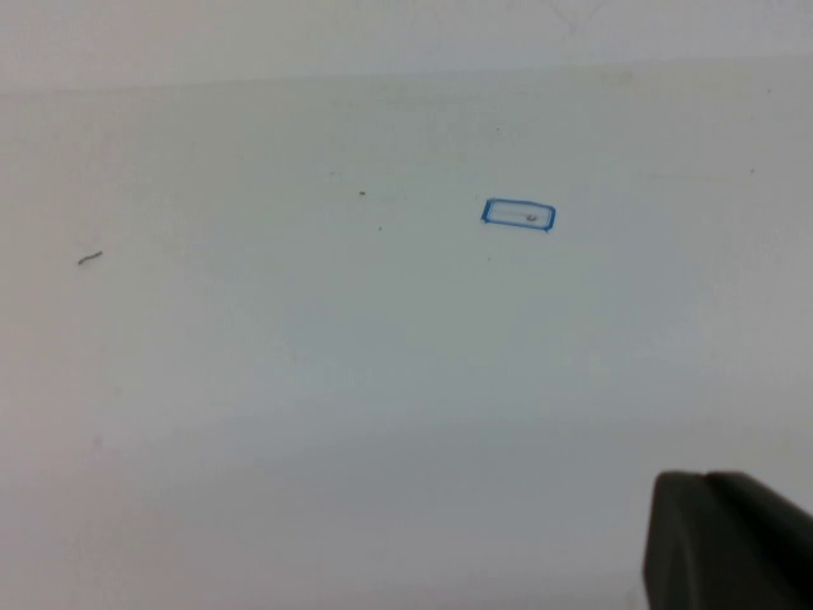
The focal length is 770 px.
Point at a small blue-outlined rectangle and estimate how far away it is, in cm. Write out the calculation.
Pixel: (512, 212)
Edge pixels: (485, 208), (554, 219)
Span in the image = √((554 - 485)² + (219 - 208)²) = 70 px
Real span ≈ 3.8 cm
Depth = focal length × real span / span in the image = 770 × 3.8 / 70 = 41.8 cm
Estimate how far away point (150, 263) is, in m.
0.401
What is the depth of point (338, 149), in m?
0.472
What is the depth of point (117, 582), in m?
0.280
